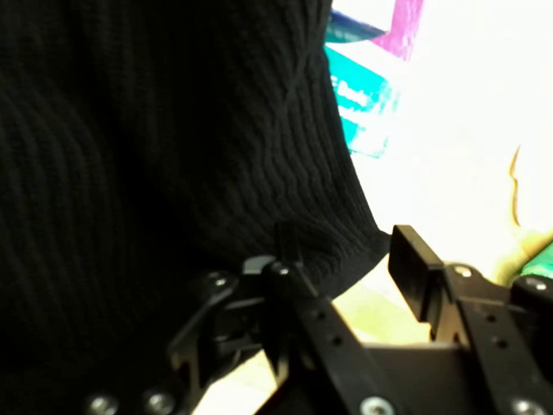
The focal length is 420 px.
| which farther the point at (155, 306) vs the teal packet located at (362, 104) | the teal packet located at (362, 104) |
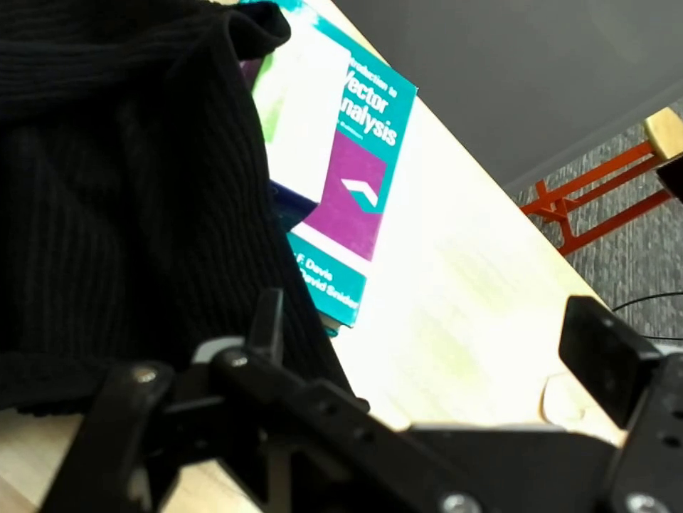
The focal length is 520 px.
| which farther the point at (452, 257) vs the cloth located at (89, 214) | the point at (452, 257) |
